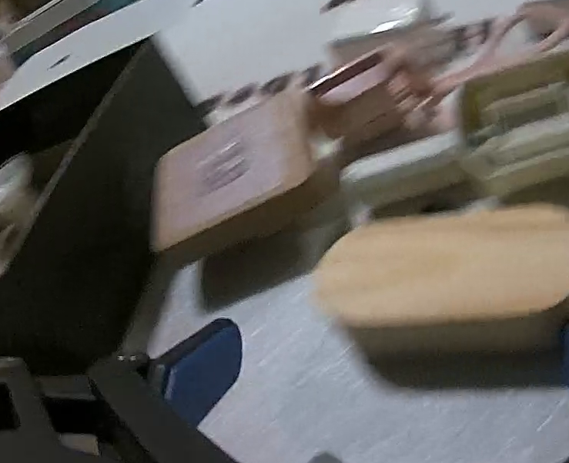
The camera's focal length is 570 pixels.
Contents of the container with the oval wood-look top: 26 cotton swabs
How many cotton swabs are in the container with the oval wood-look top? 26 cotton swabs
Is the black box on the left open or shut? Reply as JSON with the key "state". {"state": "open"}
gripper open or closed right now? The gripper looks open, with its blue-tipped fingers spread well apart.
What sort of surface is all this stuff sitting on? It's sitting on a light grey-white, flat surface.
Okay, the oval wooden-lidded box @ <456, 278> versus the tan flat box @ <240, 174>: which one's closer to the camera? the oval wooden-lidded box
